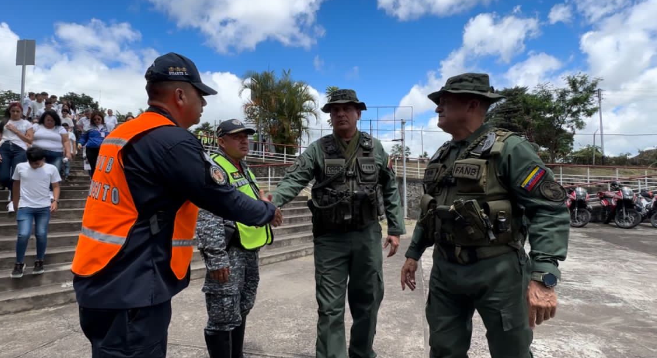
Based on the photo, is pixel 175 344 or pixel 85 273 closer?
pixel 85 273

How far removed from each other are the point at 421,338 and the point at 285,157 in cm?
1575

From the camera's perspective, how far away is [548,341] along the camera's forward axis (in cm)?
325

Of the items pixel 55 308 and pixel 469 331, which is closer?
pixel 469 331

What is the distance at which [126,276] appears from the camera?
1.33 m

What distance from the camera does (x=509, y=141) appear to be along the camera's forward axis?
6.01 feet

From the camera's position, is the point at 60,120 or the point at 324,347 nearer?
the point at 324,347

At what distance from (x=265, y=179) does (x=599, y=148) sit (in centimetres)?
2624

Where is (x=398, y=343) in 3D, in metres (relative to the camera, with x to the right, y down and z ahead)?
(0.60, 1.40, 3.16)

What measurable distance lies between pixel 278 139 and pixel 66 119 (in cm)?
1167

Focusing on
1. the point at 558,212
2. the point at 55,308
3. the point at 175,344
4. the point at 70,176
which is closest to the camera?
the point at 558,212

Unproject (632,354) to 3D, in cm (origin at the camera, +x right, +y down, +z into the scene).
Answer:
(244, 141, 305)

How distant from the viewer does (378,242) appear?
274 cm

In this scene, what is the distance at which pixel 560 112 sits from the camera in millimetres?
22691

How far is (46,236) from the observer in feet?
14.4

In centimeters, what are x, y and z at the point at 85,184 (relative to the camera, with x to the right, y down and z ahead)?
(-470, 11, 684)

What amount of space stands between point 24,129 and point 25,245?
2.57 m

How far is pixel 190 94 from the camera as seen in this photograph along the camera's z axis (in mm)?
1562

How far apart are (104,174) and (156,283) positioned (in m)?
0.46

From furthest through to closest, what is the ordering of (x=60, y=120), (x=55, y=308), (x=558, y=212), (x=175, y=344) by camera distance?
1. (x=60, y=120)
2. (x=55, y=308)
3. (x=175, y=344)
4. (x=558, y=212)

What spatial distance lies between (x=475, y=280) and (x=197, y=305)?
3.21 meters

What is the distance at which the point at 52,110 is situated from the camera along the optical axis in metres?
5.73

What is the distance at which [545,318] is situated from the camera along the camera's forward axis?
1.62m
